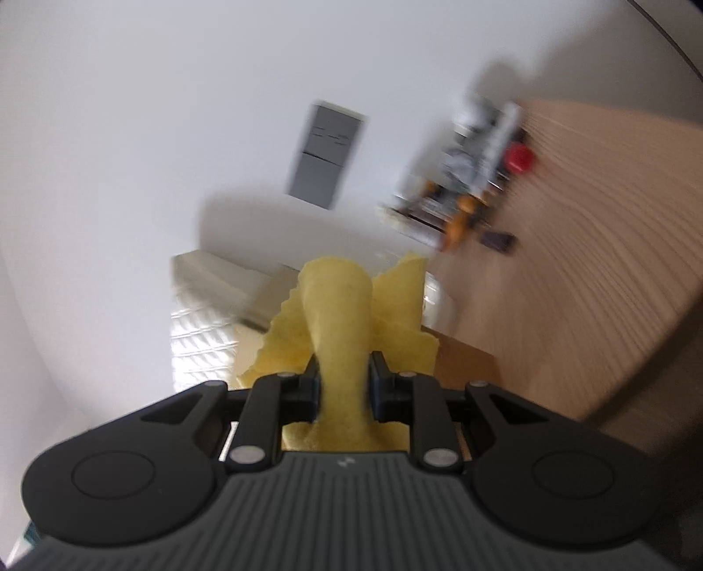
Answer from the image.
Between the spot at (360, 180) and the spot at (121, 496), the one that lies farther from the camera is the spot at (360, 180).
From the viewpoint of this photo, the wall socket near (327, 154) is 53.9 cm away.
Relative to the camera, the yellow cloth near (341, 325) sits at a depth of 12.7 cm.
